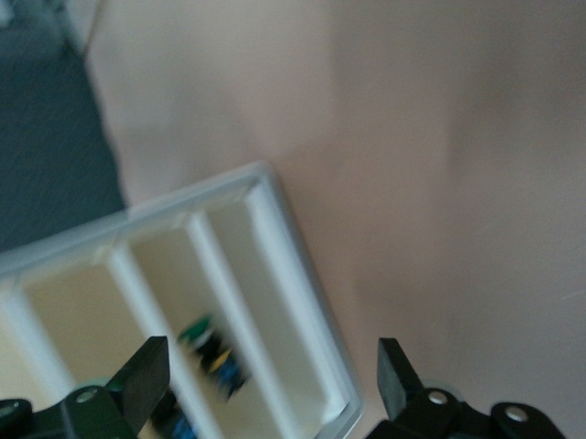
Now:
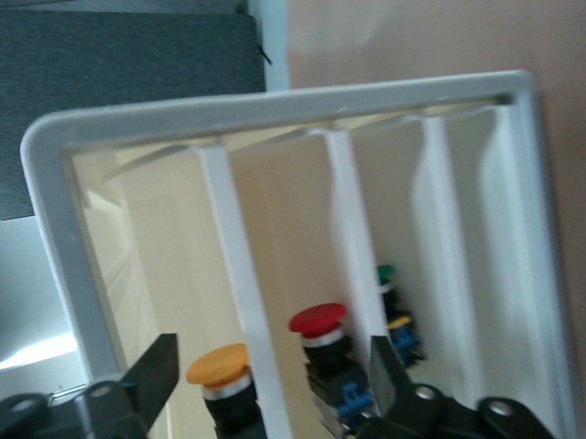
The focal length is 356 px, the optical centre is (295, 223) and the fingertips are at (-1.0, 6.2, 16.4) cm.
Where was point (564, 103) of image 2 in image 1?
[296, 179]
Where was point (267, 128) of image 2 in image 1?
[59, 260]
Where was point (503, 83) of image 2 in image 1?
[246, 174]
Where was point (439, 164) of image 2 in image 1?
[210, 244]
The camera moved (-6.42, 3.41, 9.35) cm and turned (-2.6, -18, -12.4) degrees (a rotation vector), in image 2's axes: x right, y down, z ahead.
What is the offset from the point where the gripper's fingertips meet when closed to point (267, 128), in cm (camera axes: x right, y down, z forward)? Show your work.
Same point in image 1: (59, 260)
Lens distortion: small
With the camera's turn undone = (59, 260) rotated by (2.6, 18, 12.4) degrees = (195, 206)
Disparity in y = 206 - 128 = 78 px
Pixels from centre = 206 - 223 = -17 px
Depth = (focal length * move down - pixels from centre * move ahead) / disparity = (356 * 3.41 - (-17) * 9.35) / 78 = (1213.96 - (-158.95)) / 78 = 1372.91 / 78 = 17.6 cm
Right of the camera = (x - centre x) * depth / focal length = (267 - 295) * 17.6 / 356 = -1.4 cm
Down from the camera = (y - centre y) * depth / focal length = (128 - 223) * 17.6 / 356 = -4.7 cm
From the fingertips = (right, down, depth) - fingertips = (-1.4, -4.7, 17.6) - (-1.0, 6.2, 16.4) = (-0.4, -10.9, 1.2) cm
Between the fingers? no
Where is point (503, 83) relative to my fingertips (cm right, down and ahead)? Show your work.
Same point in image 1: (246, 174)
Lens distortion: small
With the camera's turn undone = (246, 174) rotated by (2.6, 18, 12.4) degrees = (372, 159)
Disparity in x = 372 - 503 = -131 px
Pixels from centre = 372 - 295 = 77 px
Depth = (focal length * move right - pixels from centre * move ahead) / disparity = (356 * (-6.42) - 77 * 9.35) / (-131) = (-2285.52 - 719.95) / (-131) = -3005.47 / (-131) = 22.9 cm
Right of the camera ~ 13.5 cm
Down from the camera ~ -9.2 cm
From the fingertips = (right, down, depth) - fingertips = (13.5, -9.2, 22.9) - (-1.0, 6.2, 16.4) = (14.5, -15.4, 6.5) cm
Between the fingers? no
